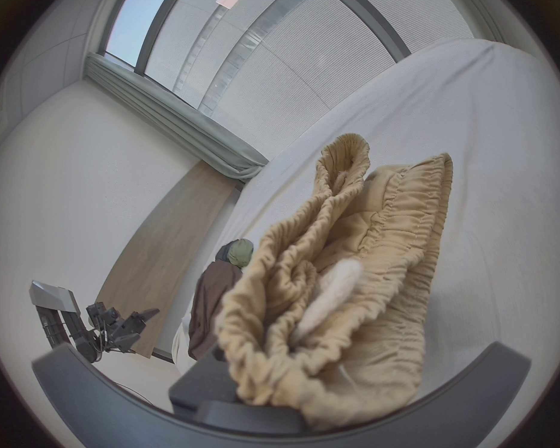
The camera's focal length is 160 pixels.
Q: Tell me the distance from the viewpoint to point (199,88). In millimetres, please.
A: 920 mm
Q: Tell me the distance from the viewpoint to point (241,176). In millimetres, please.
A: 1286 mm
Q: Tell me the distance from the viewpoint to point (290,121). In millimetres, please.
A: 1061 mm
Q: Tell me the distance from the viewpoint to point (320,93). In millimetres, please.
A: 874 mm
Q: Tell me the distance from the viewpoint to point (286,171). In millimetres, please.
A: 715 mm
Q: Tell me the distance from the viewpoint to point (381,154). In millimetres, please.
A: 284 mm
